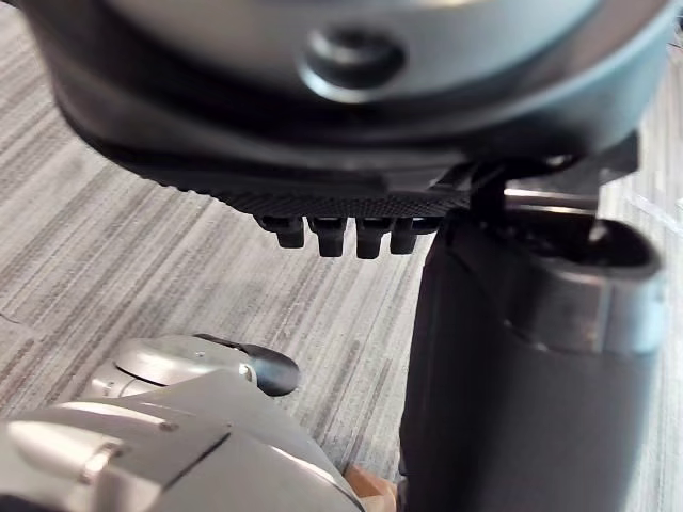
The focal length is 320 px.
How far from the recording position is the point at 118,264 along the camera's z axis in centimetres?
54.0

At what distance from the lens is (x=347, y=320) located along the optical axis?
0.63 m

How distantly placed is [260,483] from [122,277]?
573mm

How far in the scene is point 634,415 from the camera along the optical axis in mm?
49

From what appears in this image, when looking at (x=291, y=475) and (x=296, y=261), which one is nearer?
(x=291, y=475)

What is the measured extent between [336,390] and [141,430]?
541mm

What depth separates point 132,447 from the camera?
6.3 centimetres

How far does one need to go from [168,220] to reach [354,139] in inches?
25.01

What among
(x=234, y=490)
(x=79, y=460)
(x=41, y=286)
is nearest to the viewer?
(x=79, y=460)

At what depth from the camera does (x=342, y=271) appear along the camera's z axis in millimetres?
647

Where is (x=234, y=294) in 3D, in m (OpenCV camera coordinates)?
(-0.222, 0.038, 0.578)

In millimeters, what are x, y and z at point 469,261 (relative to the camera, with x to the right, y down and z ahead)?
(19, -2, 55)

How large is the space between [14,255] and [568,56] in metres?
0.74

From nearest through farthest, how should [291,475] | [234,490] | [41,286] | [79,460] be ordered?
[79,460] → [234,490] → [291,475] → [41,286]

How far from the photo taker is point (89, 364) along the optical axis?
1.625ft

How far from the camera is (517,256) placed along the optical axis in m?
0.05

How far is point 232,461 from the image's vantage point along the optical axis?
10.2cm

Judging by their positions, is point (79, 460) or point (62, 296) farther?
point (62, 296)

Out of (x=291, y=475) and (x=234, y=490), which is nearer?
(x=234, y=490)

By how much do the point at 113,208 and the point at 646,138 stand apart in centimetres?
155.6

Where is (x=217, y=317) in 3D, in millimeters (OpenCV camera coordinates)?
(-246, 76, 561)

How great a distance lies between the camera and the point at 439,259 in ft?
0.20

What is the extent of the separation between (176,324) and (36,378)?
0.20m
